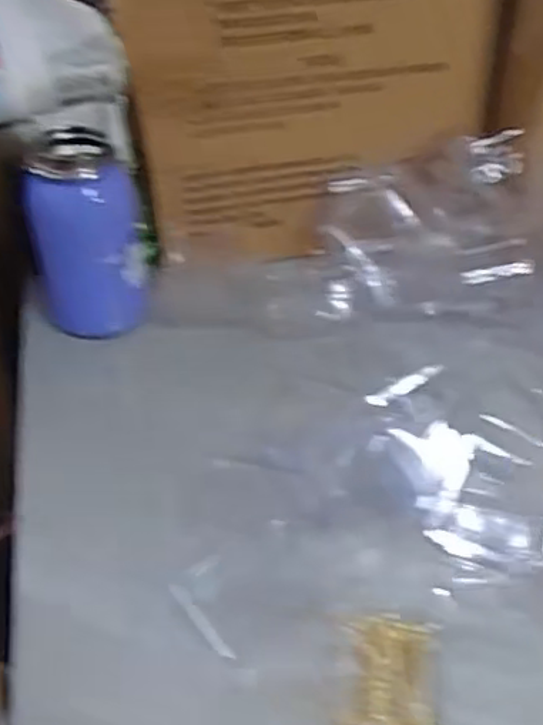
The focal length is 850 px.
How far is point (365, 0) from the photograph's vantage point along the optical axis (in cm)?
62.5

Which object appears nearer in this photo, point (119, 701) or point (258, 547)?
point (119, 701)

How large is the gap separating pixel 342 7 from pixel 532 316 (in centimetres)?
27.2

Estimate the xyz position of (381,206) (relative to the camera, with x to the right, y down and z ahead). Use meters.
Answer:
(0.093, -0.132, 0.719)

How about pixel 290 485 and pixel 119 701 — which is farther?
pixel 290 485

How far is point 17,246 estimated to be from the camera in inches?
30.19

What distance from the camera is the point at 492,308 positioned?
2.192 ft

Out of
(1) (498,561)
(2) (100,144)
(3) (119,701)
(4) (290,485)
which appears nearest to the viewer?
(3) (119,701)

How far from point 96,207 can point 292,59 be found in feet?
0.604

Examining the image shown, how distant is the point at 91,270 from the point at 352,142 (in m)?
0.232

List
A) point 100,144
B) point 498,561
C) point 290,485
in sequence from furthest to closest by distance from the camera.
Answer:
point 100,144 > point 290,485 > point 498,561

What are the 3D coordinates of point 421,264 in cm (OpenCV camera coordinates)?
(12.2, -7.9, 68.8)

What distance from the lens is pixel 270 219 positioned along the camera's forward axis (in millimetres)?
720

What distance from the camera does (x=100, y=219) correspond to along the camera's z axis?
23.97 inches

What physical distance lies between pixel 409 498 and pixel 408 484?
0.040ft

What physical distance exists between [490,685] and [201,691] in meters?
0.151

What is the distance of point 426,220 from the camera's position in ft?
2.271

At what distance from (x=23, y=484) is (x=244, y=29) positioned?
0.349 meters

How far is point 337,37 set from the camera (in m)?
0.638

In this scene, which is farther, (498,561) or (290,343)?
(290,343)

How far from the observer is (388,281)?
0.696 m

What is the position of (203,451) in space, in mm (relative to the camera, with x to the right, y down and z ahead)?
(-45, 59, 567)

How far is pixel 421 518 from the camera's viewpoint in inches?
20.24
